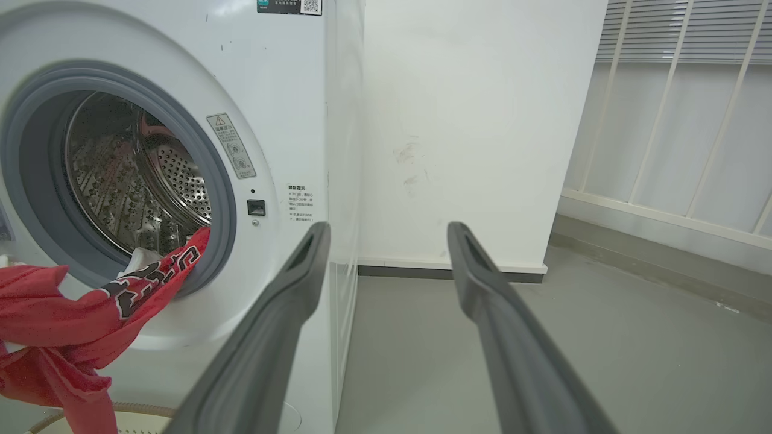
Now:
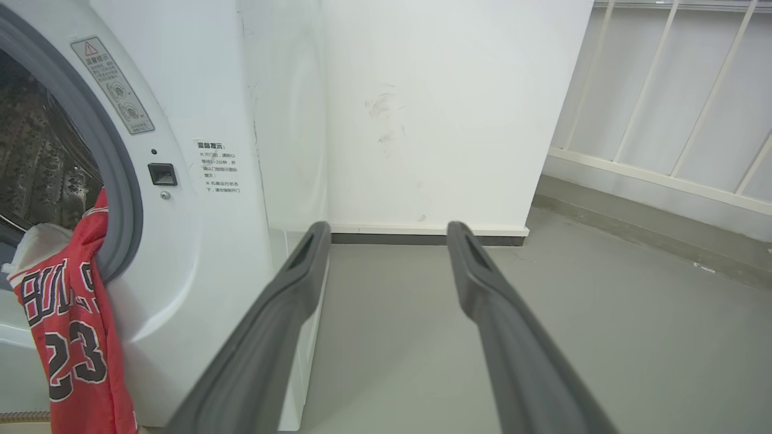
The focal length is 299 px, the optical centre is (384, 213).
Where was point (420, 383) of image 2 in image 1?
[443, 406]
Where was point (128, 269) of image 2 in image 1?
[216, 278]
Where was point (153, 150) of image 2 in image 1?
[252, 190]
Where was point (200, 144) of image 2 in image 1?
[290, 187]
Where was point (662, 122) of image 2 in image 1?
[674, 165]
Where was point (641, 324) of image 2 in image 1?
[661, 360]
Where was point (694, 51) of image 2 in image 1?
[698, 100]
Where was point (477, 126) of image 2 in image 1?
[493, 171]
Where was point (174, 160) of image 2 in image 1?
[267, 197]
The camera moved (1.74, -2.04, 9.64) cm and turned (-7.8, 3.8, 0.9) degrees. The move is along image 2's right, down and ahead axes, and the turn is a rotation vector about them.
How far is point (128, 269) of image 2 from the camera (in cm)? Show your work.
Same point in image 1: (216, 278)
Lens distortion: too large to triangulate
Depth ≈ 34.0 cm
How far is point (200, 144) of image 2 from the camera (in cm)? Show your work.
Same point in image 1: (290, 187)
Lens distortion: small
With the camera's turn undone = (290, 187) rotated by (7.8, -3.8, -0.9) degrees = (265, 146)
Shift in x = 265 − 200 = 65 px
Pixels from centre = 265 − 384 = -119 px
Depth = (focal length × move right − pixels from centre × move ahead) ÷ shift = (299 × 1.74 − (-119) × 9.64) ÷ 65 = (520.26 − (-1147.16)) ÷ 65 = 1667.42 ÷ 65 = 25.7 cm
